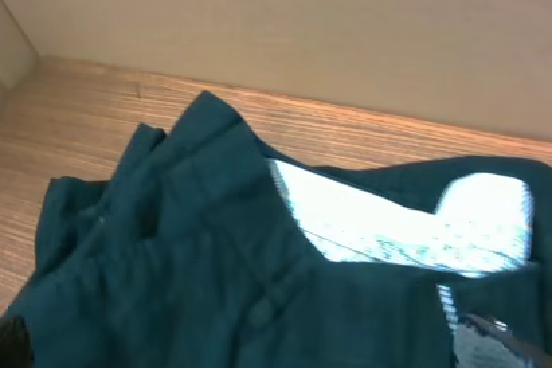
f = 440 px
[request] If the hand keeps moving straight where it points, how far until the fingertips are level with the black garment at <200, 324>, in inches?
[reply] 3.6
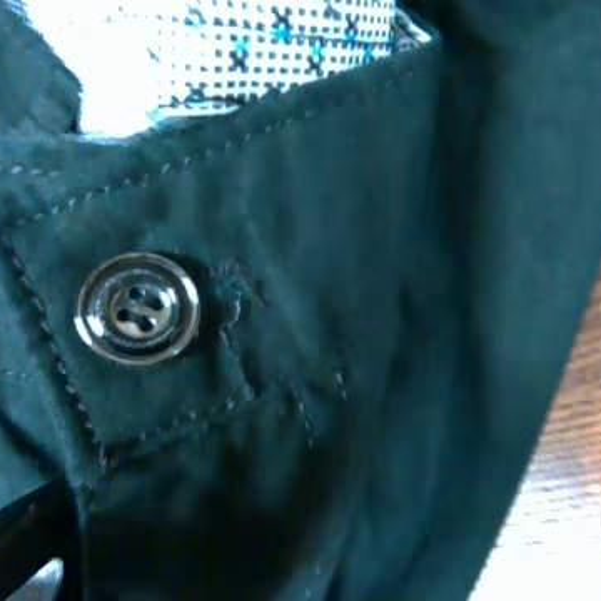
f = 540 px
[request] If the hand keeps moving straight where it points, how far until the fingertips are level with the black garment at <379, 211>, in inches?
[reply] 0.9
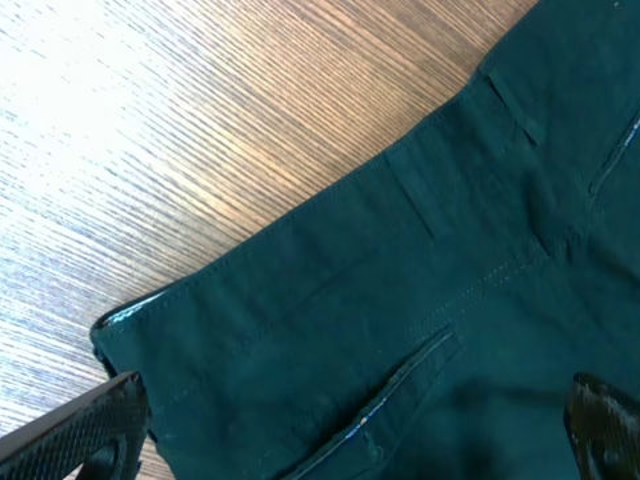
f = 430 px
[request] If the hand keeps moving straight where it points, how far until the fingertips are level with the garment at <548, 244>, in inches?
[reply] 6.0
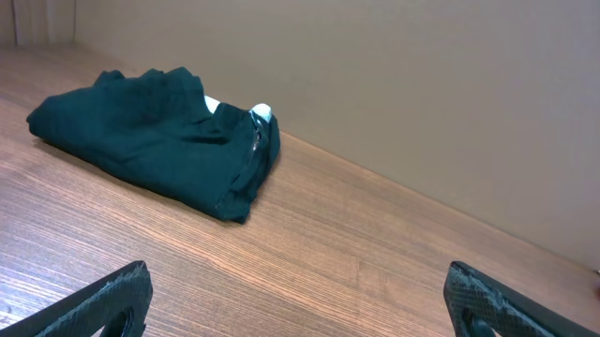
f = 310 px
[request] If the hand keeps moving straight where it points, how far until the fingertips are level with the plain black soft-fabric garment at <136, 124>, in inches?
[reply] 11.6
